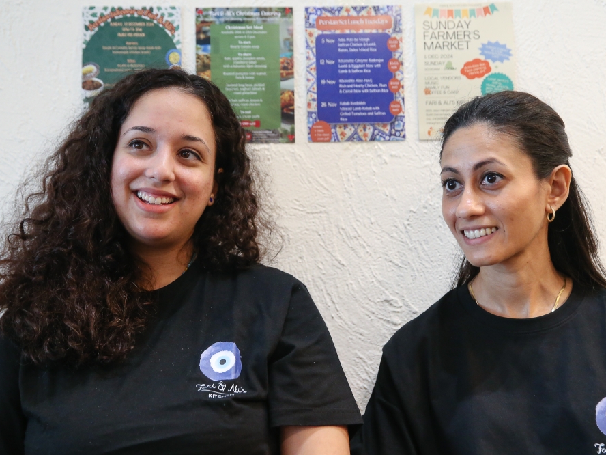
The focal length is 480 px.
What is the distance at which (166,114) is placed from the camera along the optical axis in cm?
112

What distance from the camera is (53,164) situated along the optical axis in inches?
53.5

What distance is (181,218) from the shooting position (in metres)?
1.12

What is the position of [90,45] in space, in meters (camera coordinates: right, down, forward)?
(-0.64, -0.54, 1.43)

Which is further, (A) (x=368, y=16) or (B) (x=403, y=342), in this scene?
(A) (x=368, y=16)

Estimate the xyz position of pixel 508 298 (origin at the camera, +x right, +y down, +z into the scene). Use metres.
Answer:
(0.50, 0.17, 1.17)

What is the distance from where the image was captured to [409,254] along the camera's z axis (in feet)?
4.72

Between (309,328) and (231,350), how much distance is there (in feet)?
0.62

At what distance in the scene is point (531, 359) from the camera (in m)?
1.10

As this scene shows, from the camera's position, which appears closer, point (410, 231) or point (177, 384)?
point (177, 384)

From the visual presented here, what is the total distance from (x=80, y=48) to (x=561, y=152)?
4.48 feet

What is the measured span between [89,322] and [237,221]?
0.42 metres

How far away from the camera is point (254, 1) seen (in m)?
1.46

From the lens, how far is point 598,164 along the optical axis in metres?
1.47

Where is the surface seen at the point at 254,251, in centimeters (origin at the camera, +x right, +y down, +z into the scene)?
(-13, 6, 123)

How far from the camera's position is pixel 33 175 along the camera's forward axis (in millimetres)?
1395

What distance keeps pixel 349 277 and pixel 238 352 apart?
48 cm

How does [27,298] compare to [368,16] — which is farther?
[368,16]

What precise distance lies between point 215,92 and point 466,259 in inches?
32.0

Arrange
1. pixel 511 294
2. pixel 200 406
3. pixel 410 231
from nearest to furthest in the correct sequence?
pixel 200 406 → pixel 511 294 → pixel 410 231

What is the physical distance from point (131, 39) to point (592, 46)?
55.4 inches

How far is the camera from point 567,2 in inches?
59.0

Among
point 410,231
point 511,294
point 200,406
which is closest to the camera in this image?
point 200,406
